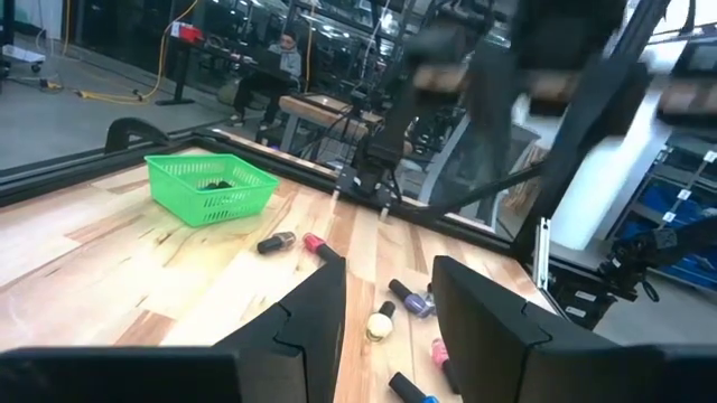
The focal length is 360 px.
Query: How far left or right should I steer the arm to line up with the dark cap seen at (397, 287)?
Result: 3.6 cm to the right
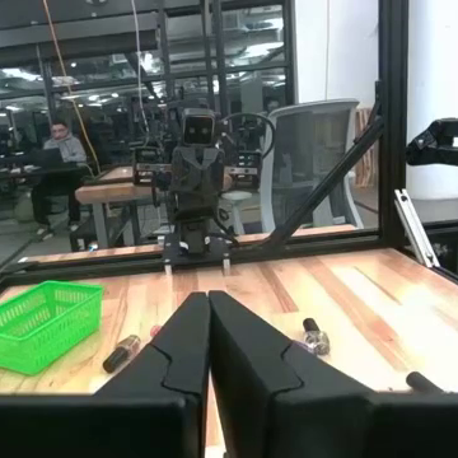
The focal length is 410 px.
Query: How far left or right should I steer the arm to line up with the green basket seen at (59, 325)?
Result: 14.9 cm to the left
